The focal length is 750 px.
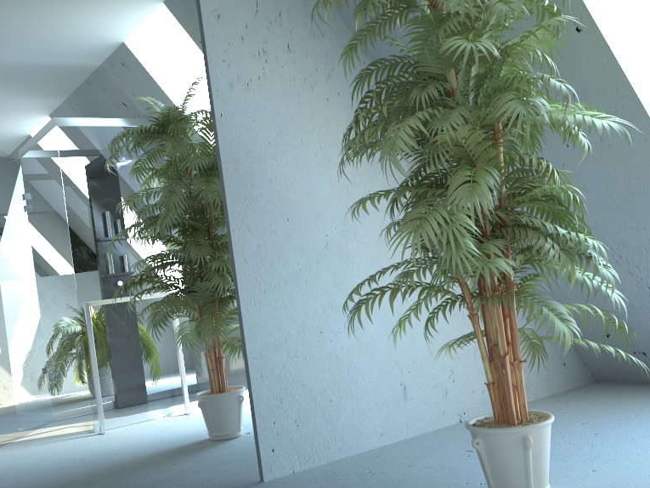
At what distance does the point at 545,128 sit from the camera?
333 cm

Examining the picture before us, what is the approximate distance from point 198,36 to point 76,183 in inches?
33.1

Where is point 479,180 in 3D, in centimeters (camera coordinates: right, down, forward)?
(45, -18, 220)

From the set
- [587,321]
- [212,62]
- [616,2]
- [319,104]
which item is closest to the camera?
[616,2]

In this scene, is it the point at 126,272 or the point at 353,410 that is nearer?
the point at 126,272

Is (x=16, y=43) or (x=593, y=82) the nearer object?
(x=16, y=43)

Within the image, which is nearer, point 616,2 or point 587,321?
point 616,2

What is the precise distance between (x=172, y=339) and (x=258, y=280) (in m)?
0.45

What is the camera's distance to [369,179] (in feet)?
11.8

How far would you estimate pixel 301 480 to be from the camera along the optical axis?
3032mm

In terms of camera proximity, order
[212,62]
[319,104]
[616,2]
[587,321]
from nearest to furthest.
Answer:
[616,2], [212,62], [319,104], [587,321]

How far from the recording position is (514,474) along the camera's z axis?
92.6 inches

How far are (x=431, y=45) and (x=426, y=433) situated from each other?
1962mm

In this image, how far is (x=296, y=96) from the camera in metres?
3.41

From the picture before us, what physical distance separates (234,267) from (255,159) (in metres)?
0.48

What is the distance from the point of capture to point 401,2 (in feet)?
8.08

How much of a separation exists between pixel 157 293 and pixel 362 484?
1081mm

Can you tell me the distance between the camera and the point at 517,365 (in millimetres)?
2426

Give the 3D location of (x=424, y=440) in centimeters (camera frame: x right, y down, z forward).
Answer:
(46, 91, 345)

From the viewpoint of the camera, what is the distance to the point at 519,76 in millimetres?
2169

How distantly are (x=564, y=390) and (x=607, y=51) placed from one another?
205 cm

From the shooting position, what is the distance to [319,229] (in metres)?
3.40

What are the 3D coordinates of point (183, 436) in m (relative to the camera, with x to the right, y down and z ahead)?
(-0.55, 0.76, 2.93)
